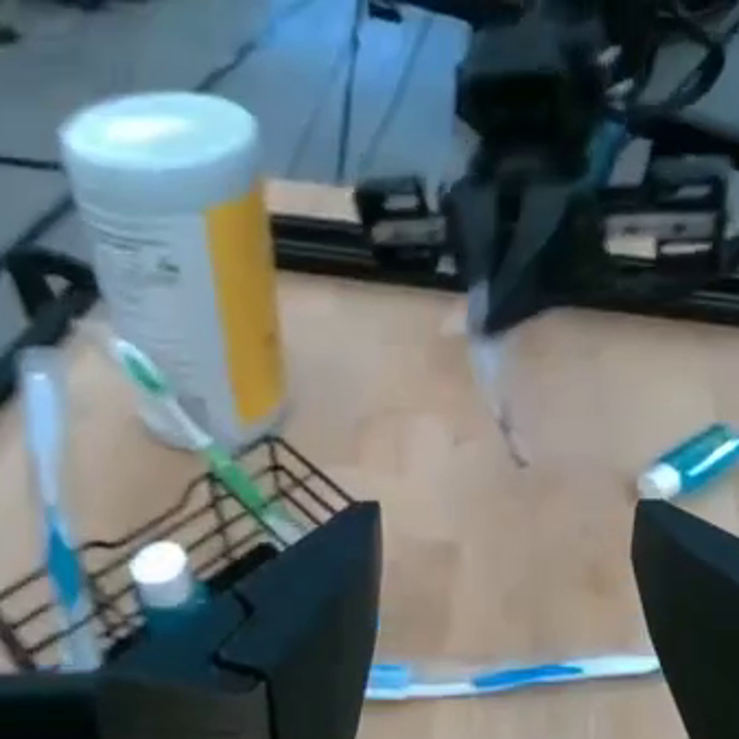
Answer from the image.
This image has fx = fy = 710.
- How much do the fingers need to go left or right to get in line with the small blue bottle near (173,593)? Measure in metres. Digits only. Count right as positive.
= -0.128
- How far away is the toothbrush near (42,390) from the hand's fingertips? Measure in metres. Digits only.
= 0.232
- Tell me how far into the scene the small blue bottle near (173,593) sits, measured from the camera. Measure in metres. Digits only.
= 0.312
